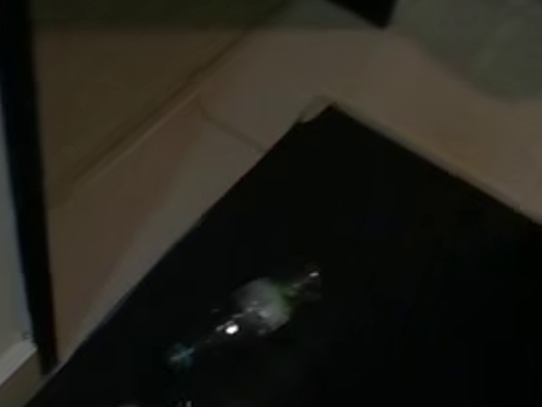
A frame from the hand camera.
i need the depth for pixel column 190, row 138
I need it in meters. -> About 1.110 m
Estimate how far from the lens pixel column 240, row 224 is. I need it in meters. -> About 1.023 m
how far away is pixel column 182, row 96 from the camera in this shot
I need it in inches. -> About 45.7 in
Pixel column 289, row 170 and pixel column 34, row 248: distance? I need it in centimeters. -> About 48.0 cm
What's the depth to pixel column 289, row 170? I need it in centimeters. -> About 109.8 cm
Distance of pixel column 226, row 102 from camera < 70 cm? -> No
